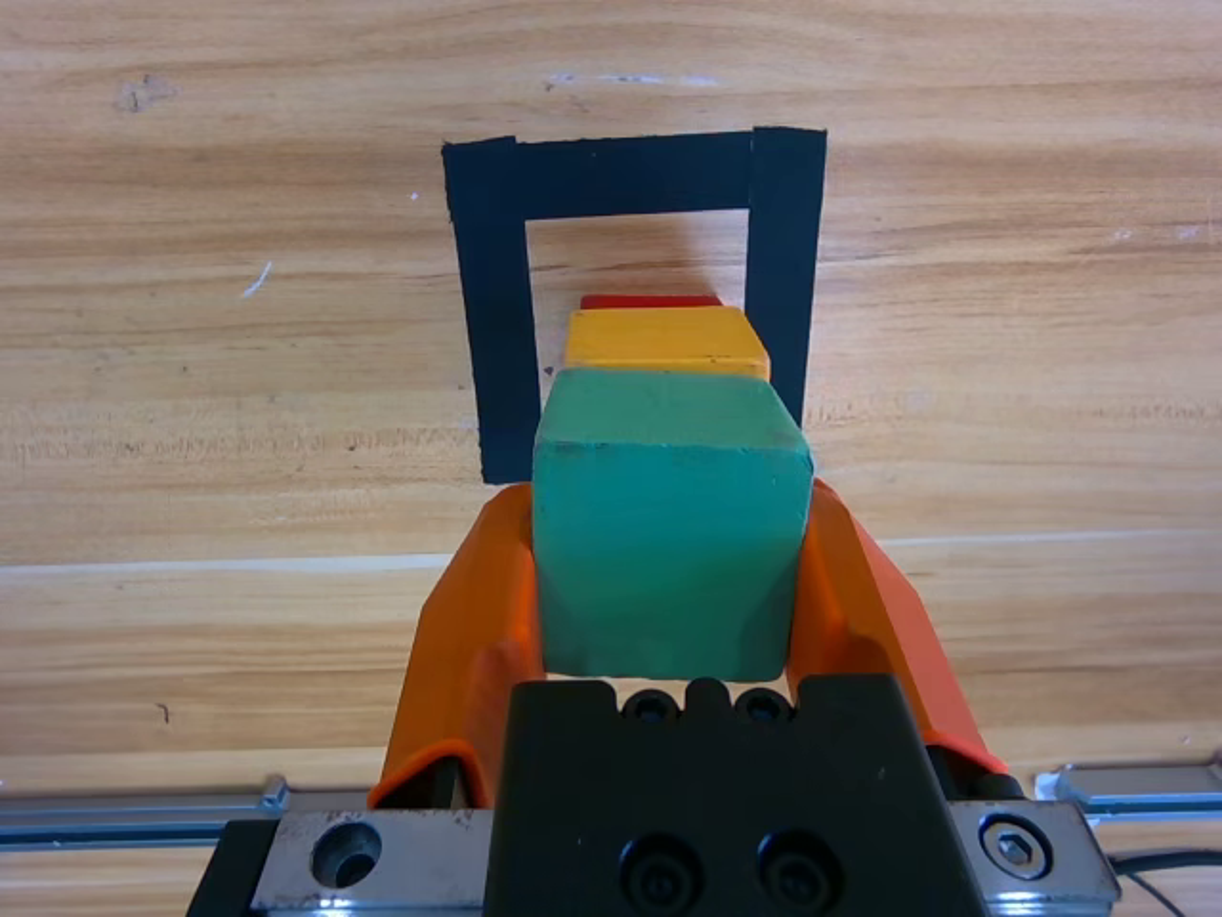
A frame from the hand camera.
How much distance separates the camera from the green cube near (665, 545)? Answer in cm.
11.3 cm.
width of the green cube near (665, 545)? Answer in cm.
4.0 cm.
